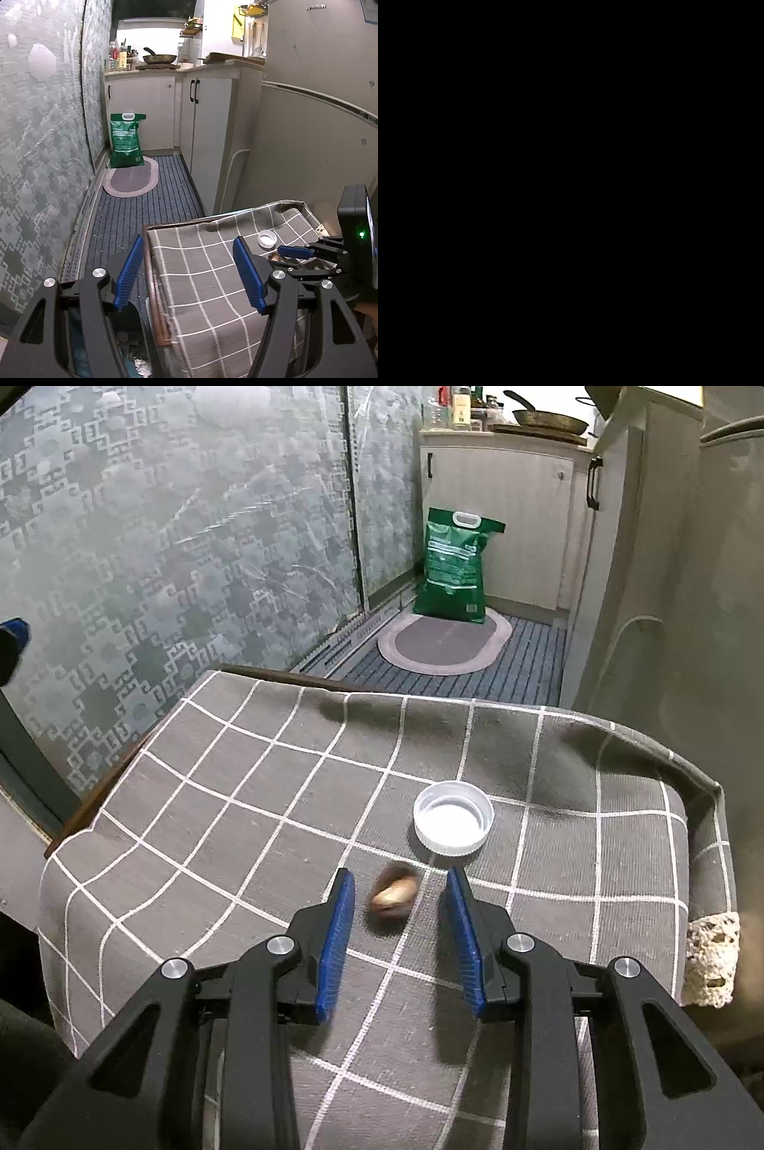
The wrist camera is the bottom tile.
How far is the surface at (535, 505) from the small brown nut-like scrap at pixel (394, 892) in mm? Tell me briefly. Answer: Close to 1319 mm.
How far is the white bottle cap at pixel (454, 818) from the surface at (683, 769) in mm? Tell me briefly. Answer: Close to 111 mm.
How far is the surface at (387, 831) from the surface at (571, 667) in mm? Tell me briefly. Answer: Close to 701 mm.
